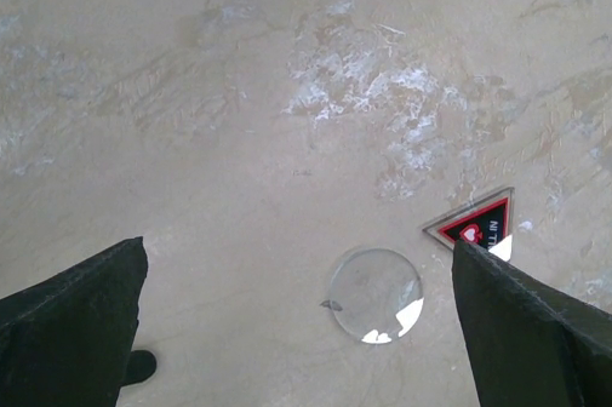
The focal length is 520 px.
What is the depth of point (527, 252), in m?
0.371
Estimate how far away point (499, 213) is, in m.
0.363
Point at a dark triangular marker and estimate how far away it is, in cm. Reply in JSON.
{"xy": [478, 223], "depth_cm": 36.1}
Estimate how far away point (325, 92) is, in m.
0.361
